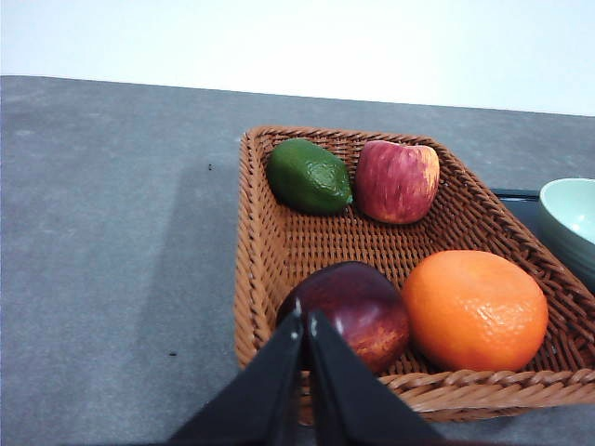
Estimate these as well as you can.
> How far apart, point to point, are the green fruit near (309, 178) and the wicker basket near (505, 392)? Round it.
22 cm
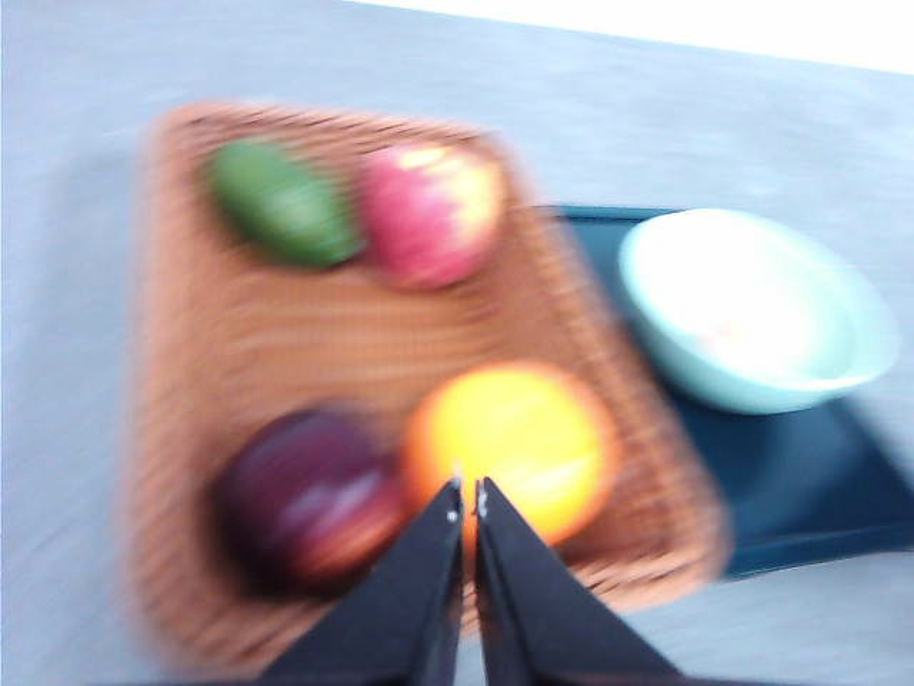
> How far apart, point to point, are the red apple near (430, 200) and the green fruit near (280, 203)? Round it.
7 cm
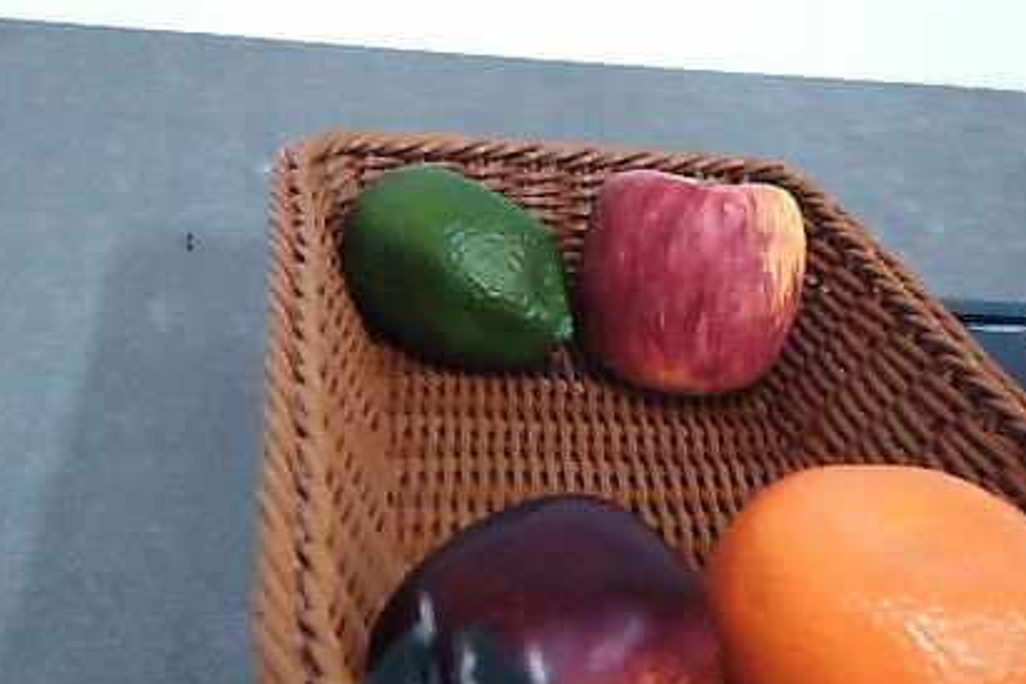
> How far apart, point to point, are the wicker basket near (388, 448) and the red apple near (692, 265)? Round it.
10 cm
